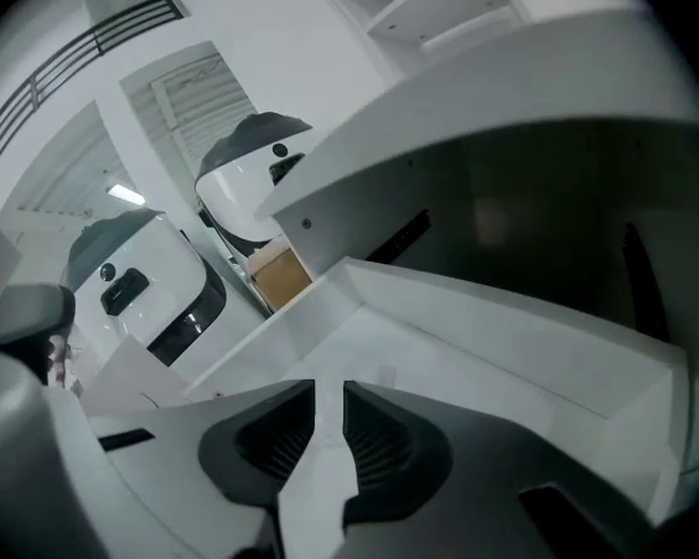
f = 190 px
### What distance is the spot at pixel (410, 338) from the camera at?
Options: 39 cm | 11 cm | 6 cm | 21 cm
21 cm

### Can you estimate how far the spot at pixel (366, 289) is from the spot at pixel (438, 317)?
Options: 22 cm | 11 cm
11 cm

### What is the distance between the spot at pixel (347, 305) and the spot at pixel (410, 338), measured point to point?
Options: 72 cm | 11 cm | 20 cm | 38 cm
11 cm

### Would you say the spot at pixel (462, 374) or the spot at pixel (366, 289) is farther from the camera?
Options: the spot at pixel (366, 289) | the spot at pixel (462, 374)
the spot at pixel (366, 289)

